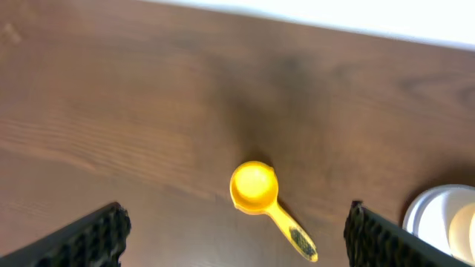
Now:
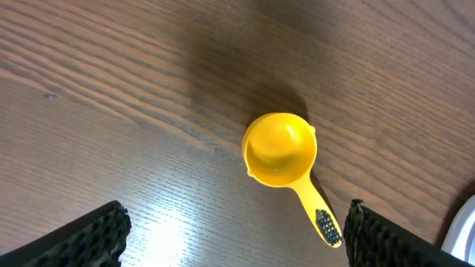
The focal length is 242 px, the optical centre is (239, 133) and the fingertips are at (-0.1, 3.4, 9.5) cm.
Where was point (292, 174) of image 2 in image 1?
[265, 203]
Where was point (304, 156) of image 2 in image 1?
[271, 189]
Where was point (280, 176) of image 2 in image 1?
[257, 206]
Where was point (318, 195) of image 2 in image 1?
[286, 217]
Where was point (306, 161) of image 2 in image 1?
[273, 192]
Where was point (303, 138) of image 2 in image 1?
[267, 177]
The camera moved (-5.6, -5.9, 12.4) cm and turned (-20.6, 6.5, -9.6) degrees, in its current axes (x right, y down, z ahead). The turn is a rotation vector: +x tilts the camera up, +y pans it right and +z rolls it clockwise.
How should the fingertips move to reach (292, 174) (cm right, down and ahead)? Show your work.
In image 1: (265, 203)
Lens distortion: small
Without the rotation = (265, 203) rotated by (20.6, -6.5, 9.6) degrees = (232, 115)
Disparity in x = 232 - 292 = -60 px
Pixels from centre = 232 - 239 = -7 px
Depth = (focal length * move right - pixels from centre * move ahead) / disparity = (242 * (-5.6) - (-7) * 12.4) / (-60) = (-1355.2 - (-86.8)) / (-60) = -1268.4 / (-60) = 21.1 cm
Right of the camera = (x - centre x) * depth / focal length = (292 - 239) * 21.1 / 242 = 4.6 cm
Down from the camera = (y - centre y) * depth / focal length = (174 - 133) * 21.1 / 242 = 3.6 cm
Offset = (right, down, depth) - fingertips = (4.6, 3.6, 21.1) - (-0.1, 3.4, 9.5) = (4.7, 0.2, 11.6) cm
Between the fingers? no
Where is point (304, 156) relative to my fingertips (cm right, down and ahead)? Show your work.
In image 1: (271, 189)
Lens distortion: small
Without the rotation = (271, 189) rotated by (20.6, -6.5, 9.6) degrees = (241, 103)
Disparity in x = 241 - 304 = -63 px
Pixels from centre = 241 - 239 = 2 px
Depth = (focal length * move right - pixels from centre * move ahead) / disparity = (242 * (-5.6) - 2 * 12.4) / (-63) = (-1355.2 - 24.8) / (-63) = -1380 / (-63) = 21.9 cm
Right of the camera = (x - centre x) * depth / focal length = (304 - 239) * 21.9 / 242 = 5.9 cm
Down from the camera = (y - centre y) * depth / focal length = (156 - 133) * 21.9 / 242 = 2.1 cm
Offset = (right, down, depth) - fingertips = (5.9, 2.1, 21.9) - (-0.1, 3.4, 9.5) = (6.0, -1.3, 12.4) cm
Between the fingers? no
